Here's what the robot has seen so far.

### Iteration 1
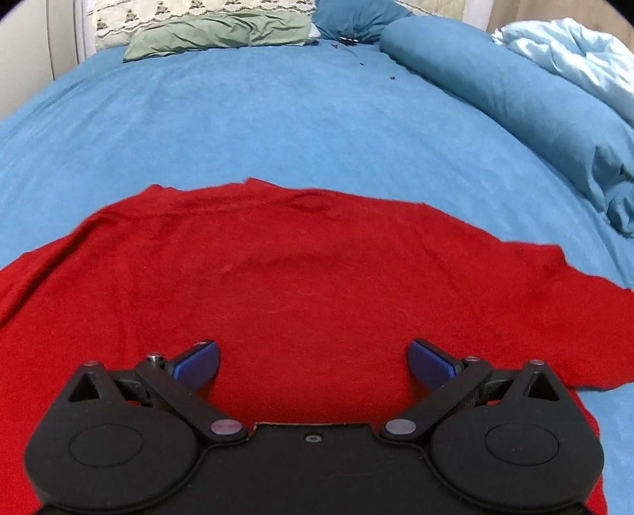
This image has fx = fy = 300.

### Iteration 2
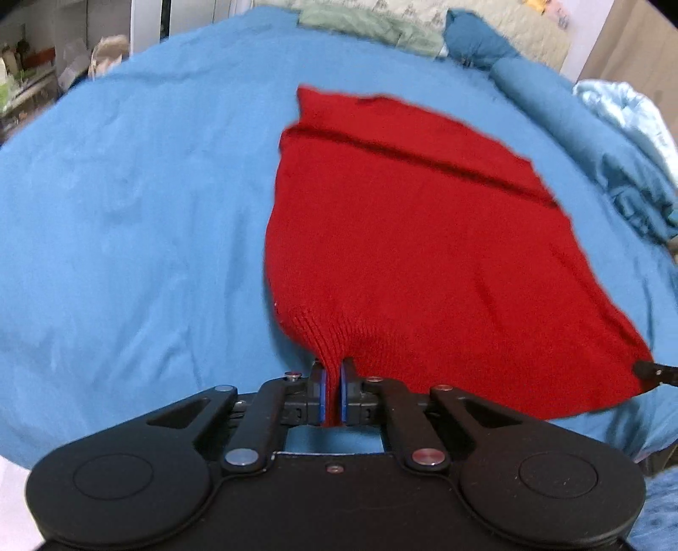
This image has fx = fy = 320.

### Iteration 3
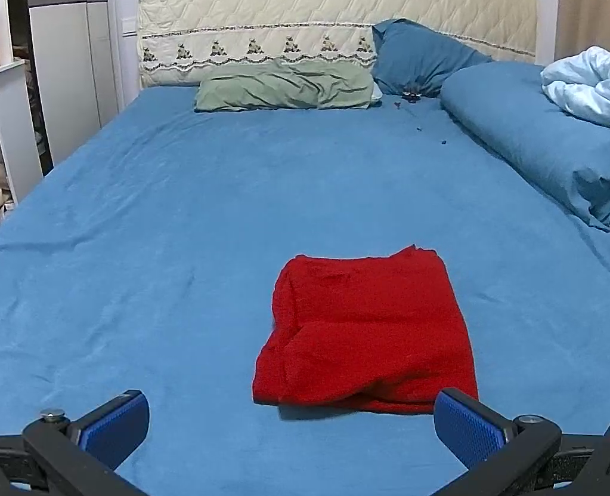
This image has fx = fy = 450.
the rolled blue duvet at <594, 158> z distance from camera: 73.2 cm
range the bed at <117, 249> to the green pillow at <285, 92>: 98.4 cm
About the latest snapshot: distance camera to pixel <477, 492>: 6.5 cm
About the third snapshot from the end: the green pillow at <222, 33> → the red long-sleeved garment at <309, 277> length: 95.0 cm
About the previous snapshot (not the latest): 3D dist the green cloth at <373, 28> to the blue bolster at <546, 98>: 74.3 cm
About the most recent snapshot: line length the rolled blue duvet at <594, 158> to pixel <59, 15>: 174.7 cm
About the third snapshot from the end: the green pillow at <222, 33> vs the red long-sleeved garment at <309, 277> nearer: the red long-sleeved garment
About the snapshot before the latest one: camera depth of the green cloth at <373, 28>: 93.9 cm
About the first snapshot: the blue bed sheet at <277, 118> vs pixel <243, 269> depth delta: 15.3 cm
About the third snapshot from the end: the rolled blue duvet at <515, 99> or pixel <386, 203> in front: pixel <386, 203>
